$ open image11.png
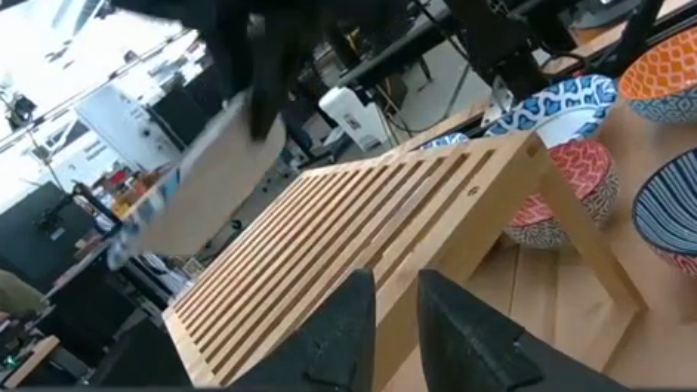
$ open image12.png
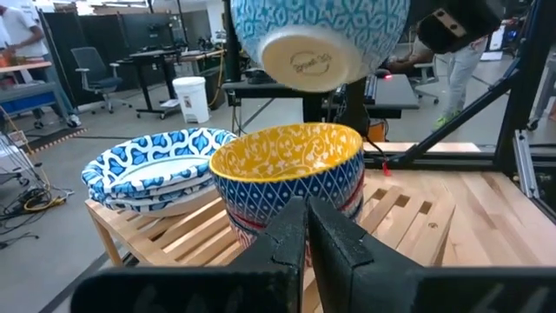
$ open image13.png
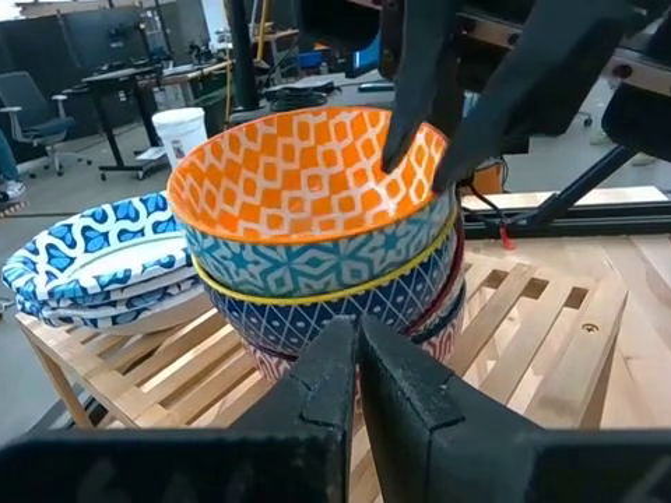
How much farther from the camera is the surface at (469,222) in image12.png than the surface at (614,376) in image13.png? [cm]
7.8
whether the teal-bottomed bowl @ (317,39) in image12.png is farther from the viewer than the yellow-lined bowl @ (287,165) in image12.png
no
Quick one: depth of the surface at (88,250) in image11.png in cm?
343.2
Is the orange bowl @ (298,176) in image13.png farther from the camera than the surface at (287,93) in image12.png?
no
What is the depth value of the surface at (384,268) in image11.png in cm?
29.0
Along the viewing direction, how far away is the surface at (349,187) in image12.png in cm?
19.5
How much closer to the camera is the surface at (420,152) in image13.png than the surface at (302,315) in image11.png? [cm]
10.1
